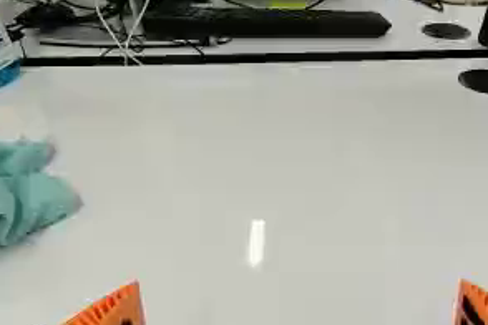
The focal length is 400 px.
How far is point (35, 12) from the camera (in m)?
0.720
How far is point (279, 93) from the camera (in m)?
0.546
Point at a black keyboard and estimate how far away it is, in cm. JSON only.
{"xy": [196, 22], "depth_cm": 68.9}
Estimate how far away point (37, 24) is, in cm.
71.5
